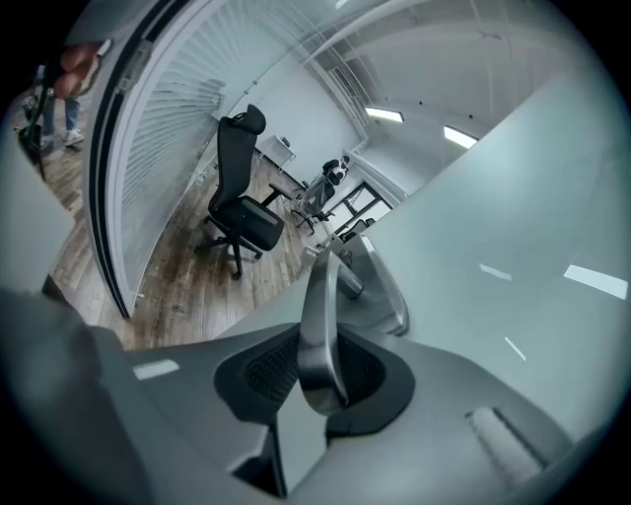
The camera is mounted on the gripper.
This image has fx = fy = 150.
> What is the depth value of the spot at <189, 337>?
Around 0.67 meters.
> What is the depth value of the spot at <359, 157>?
Around 3.47 meters.
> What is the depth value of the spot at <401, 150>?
Around 2.99 meters.
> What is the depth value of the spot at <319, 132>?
Around 3.38 meters.
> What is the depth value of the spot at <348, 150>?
Around 3.75 meters.
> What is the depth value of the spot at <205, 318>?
Around 0.82 meters.
